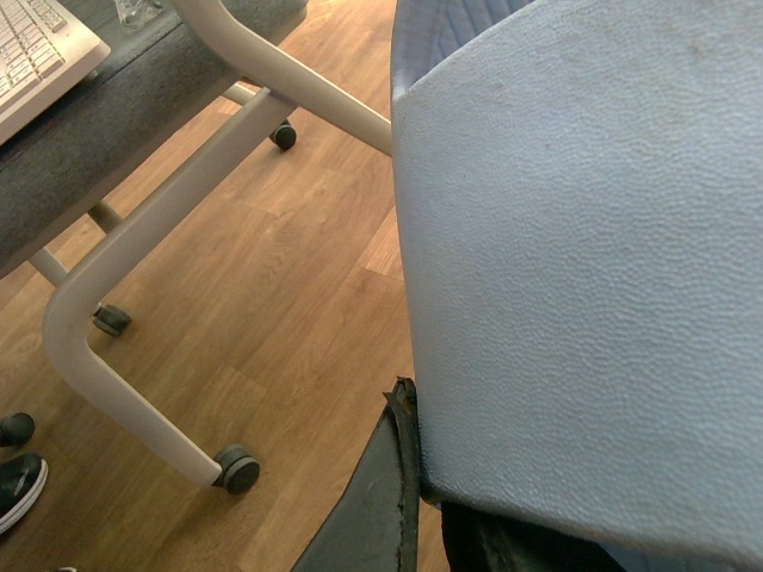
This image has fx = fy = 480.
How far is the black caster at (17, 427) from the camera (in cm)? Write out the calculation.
Real size: about 5.3 cm
Edges: (17, 414), (17, 445)
Size in the image = 445 - 414 = 31 px
Distance = focal length * real size / size in the image = 480 * 5.3 / 31 = 82.1 cm
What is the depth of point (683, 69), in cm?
5.5
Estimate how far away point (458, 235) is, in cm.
6.9
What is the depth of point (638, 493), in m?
0.054
